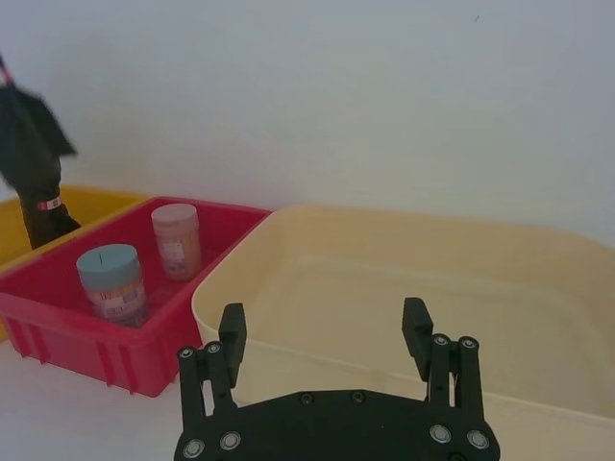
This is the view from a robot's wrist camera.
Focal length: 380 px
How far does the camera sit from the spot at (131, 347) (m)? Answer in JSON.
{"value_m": 0.264}
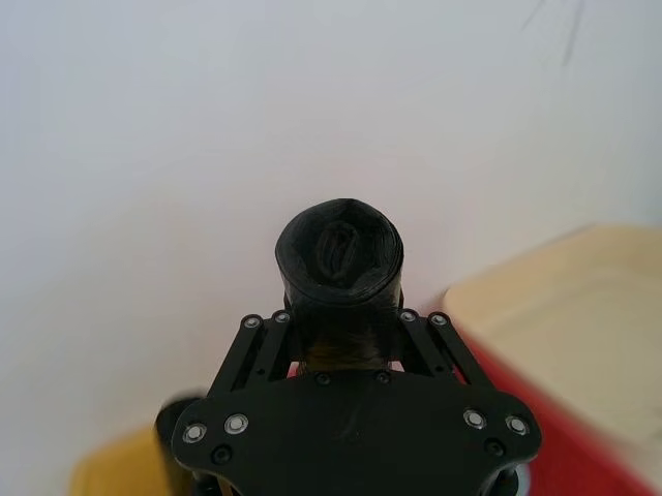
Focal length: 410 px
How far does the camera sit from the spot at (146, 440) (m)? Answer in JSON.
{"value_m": 0.338}
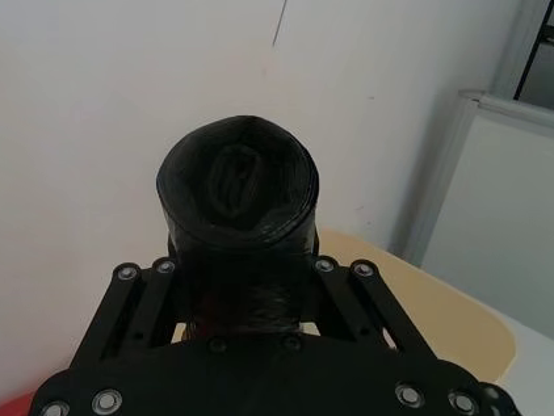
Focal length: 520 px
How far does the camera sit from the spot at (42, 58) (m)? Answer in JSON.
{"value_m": 0.276}
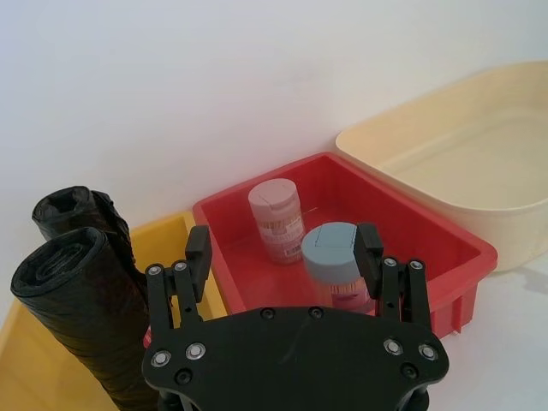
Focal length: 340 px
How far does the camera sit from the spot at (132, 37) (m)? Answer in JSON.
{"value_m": 0.311}
